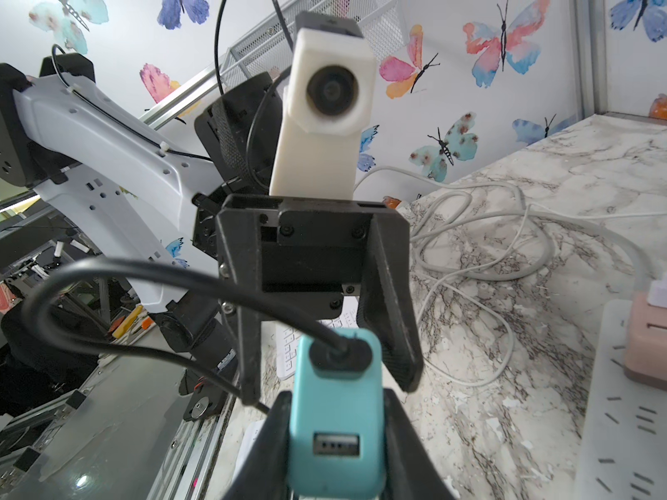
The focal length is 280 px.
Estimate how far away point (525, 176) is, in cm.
47.8
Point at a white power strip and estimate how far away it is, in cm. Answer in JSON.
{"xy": [628, 466], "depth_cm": 16.8}
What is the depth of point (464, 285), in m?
0.366
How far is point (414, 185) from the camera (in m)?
0.655
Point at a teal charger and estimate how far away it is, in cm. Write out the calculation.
Pixel: (336, 452)
Edge pixels: (290, 414), (383, 414)
Size in the image = 383 - 290 = 93 px
Physical size: about 2.4 cm
Depth = focal length * physical size / size in the image = 280 * 2.4 / 93 = 7.2 cm
